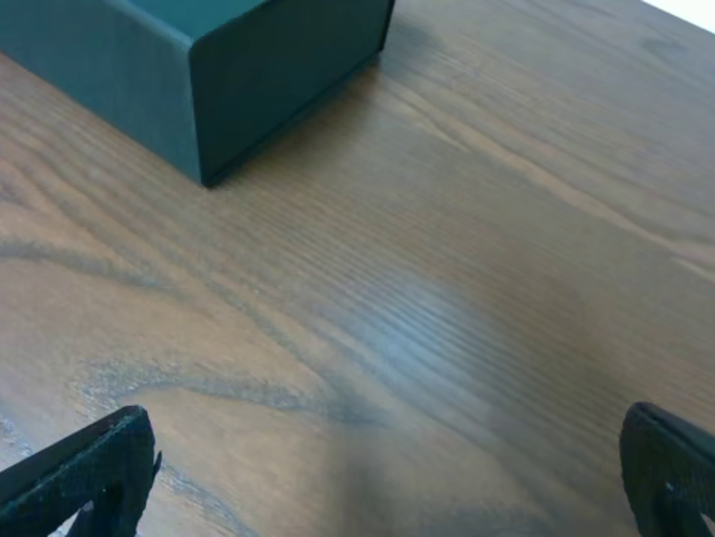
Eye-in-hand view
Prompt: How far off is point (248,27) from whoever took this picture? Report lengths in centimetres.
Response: I'd say 20.6 cm.

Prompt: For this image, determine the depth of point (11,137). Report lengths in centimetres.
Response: About 25.1 cm from the camera.

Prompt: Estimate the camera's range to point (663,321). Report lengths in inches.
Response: Somewhere near 10.1 in.

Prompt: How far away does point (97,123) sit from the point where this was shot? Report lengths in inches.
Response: Roughly 10.5 in from the viewpoint.

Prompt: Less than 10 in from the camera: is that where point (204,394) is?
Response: Yes.

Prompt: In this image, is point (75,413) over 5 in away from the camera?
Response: Yes.

